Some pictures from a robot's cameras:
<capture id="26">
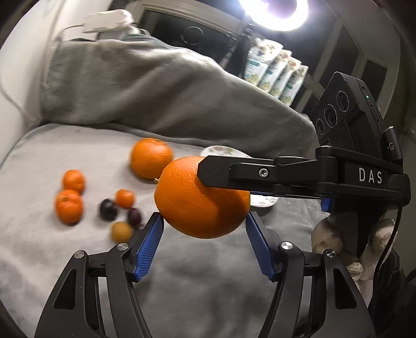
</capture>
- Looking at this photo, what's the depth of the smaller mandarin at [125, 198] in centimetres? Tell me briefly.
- Looks like 18.6 cm.
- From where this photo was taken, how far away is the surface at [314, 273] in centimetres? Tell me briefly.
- Its depth is about 5.6 cm.
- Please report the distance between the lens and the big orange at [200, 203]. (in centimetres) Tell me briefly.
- About 9.7 cm.
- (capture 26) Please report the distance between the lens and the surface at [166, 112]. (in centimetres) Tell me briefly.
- That's 33.7 cm.
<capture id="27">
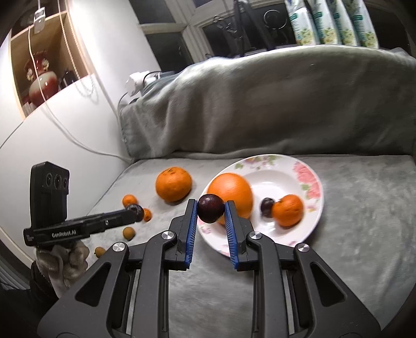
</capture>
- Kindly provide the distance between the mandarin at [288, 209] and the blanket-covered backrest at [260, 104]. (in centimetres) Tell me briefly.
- That's roughly 18.0 cm.
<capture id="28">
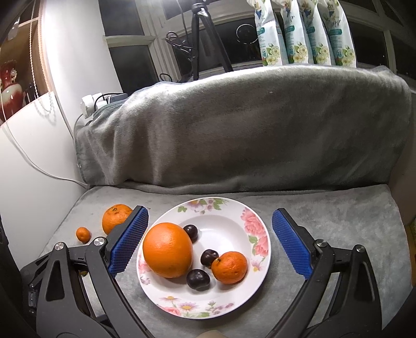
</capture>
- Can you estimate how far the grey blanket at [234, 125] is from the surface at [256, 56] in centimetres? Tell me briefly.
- roughly 116.2 cm
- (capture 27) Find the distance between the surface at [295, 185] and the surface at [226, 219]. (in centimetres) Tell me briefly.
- Somewhere around 15.5 cm.
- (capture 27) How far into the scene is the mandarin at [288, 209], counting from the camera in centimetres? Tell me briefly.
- 16.1 cm.
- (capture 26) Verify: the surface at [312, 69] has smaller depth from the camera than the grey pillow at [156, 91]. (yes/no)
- no
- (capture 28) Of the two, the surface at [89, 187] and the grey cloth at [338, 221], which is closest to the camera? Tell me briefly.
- That's the grey cloth at [338, 221].
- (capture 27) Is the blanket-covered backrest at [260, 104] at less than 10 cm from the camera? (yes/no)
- no
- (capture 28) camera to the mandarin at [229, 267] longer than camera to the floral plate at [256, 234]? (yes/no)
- no
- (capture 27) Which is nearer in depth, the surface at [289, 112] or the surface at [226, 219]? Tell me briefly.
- The surface at [226, 219] is in front.
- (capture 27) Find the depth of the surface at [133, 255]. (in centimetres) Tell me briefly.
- About 6.6 cm from the camera.
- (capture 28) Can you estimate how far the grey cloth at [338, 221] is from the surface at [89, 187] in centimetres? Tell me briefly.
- I'd say 66.5 cm.
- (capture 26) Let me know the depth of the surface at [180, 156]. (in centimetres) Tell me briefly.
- Maybe 33.0 cm.
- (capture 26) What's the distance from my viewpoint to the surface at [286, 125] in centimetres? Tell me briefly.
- I'd say 43.6 cm.
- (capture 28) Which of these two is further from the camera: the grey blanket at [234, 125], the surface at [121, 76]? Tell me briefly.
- The surface at [121, 76] is the farther one.
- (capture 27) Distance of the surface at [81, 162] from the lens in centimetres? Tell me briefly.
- Roughly 40.3 cm from the viewpoint.
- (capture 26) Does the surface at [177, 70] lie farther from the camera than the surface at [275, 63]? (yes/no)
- no
